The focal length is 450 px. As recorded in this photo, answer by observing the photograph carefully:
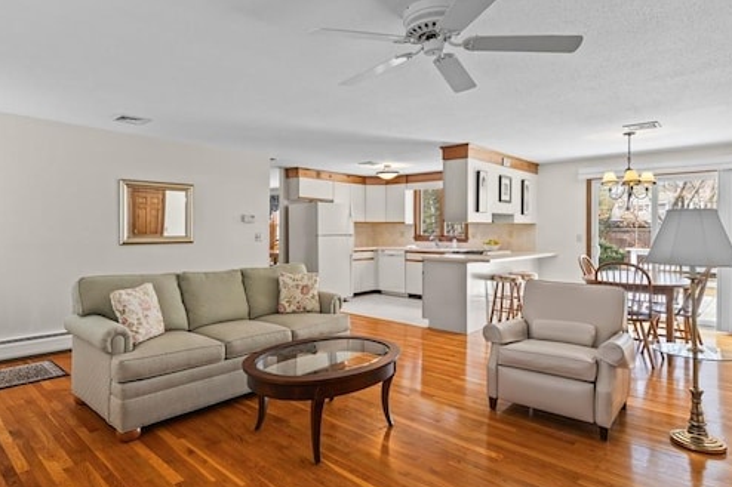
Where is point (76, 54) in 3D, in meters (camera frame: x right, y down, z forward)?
(-1.79, -1.17, 2.58)

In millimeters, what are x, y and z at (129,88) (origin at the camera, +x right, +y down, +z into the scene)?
(-1793, -1180, 3215)

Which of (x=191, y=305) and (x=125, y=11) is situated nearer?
(x=125, y=11)

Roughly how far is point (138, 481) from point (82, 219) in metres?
3.23

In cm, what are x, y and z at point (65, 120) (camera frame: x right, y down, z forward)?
(-297, -122, 416)

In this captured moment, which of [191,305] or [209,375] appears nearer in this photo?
[209,375]

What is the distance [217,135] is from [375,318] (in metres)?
3.23

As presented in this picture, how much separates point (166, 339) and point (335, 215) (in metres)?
4.91

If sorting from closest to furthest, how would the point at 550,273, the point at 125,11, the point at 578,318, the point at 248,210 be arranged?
the point at 125,11
the point at 578,318
the point at 248,210
the point at 550,273

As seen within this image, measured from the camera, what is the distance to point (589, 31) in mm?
2488

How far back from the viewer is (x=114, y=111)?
3861 millimetres

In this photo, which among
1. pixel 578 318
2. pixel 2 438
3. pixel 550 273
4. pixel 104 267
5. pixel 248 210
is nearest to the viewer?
pixel 2 438

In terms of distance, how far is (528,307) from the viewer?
11.5 feet

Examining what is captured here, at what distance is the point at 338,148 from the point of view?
228 inches

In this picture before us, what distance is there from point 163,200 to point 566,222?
19.1 ft

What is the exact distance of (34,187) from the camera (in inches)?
160

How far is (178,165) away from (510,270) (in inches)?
181

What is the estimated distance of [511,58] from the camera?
9.39ft

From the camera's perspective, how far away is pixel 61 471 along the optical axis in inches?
87.0

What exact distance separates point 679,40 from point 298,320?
313cm

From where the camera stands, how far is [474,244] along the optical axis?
8.00 metres

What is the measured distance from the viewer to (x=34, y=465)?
2244 millimetres

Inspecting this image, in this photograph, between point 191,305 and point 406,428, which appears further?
point 191,305
